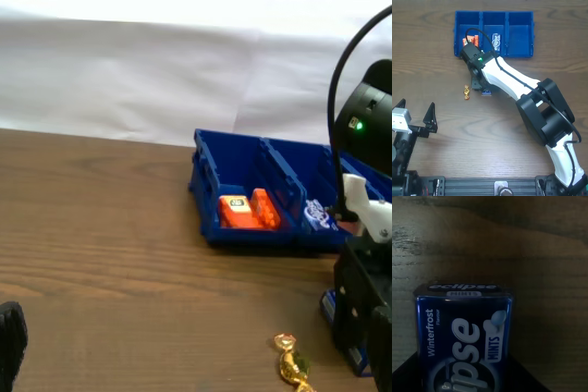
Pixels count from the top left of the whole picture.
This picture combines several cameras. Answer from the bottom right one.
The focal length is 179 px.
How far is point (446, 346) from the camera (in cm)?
7.0
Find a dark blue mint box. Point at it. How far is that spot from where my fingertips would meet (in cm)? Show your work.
Where the fingertips would meet: at (466, 350), depth ≈ 9.9 cm
Dark blue mint box: at (463, 338), depth ≈ 6.9 cm
Forward = object depth - fingertip depth = 6.9 - 9.9 = -3.0 cm
Right of the fingertips ≈ -0.1 cm
Down from the fingertips ≈ -1.4 cm
Total distance = √(forward² + right² + down²) = √((-3.0)² + (-0.1)² + (-1.4)²) = 3.3 cm
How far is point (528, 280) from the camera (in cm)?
8.9
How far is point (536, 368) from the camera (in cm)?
10.3
